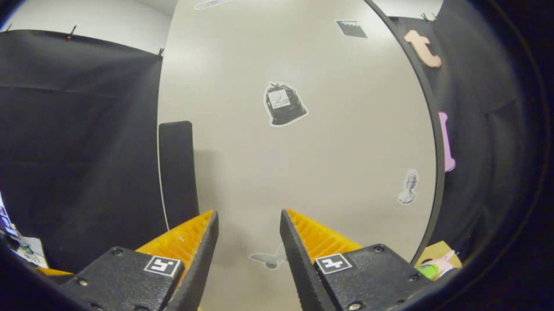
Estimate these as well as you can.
How far off is the surface at (109, 202) from whoever took this picture in inches?
25.5 inches
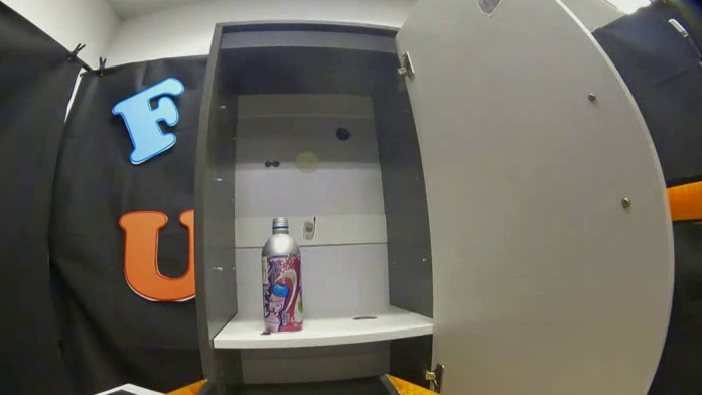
How far off is the surface at (224, 40) from whoever took this picture in inches?
19.8 inches
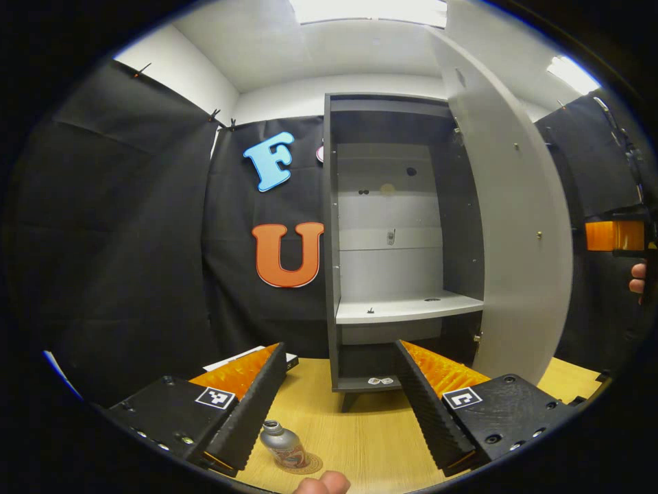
How far off is the surface at (315, 337) from whoever took this picture in inches?
31.6 inches
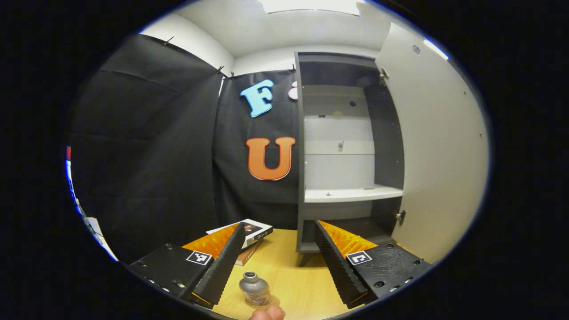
How far off is the surface at (338, 110) from whoever took this picture in inches?
25.3 inches
